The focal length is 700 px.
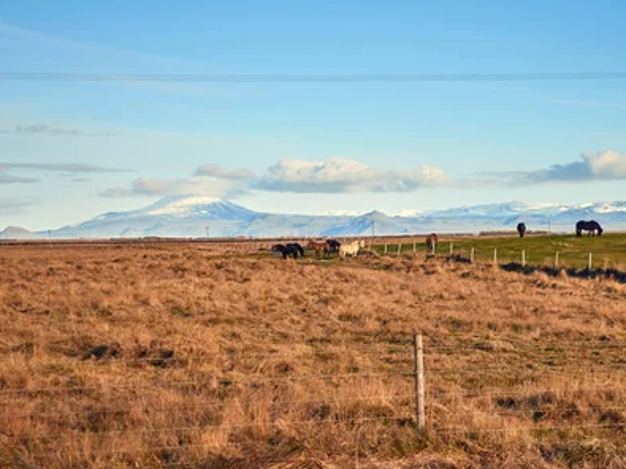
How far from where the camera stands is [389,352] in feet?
59.8

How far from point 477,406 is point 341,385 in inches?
105

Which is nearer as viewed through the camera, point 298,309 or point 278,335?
point 278,335

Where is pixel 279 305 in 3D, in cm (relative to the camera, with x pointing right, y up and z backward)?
(-135, -293, -2908)

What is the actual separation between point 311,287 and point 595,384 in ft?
81.8

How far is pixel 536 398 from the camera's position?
12019mm

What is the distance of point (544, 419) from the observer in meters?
10.9

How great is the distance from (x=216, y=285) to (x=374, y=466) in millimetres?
30128

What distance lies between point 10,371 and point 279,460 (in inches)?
354

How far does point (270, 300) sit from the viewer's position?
30.6 metres

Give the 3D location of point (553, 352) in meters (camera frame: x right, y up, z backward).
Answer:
(6.44, -3.16, -18.21)

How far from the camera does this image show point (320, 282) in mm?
40209

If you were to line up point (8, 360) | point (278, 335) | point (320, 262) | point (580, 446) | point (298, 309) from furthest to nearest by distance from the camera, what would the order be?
point (320, 262), point (298, 309), point (278, 335), point (8, 360), point (580, 446)

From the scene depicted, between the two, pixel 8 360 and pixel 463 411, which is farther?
pixel 8 360

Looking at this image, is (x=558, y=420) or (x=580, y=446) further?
(x=558, y=420)

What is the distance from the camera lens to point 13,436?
1021 cm

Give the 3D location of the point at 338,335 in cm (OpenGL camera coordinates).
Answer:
(79, -310, -2146)

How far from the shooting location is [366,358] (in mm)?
16980

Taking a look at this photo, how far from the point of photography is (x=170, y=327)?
21.9m

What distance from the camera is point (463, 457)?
8543 millimetres

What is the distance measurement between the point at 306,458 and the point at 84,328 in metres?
15.1

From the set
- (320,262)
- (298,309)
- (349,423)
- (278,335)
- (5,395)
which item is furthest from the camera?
(320,262)

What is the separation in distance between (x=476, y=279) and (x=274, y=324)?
919 inches
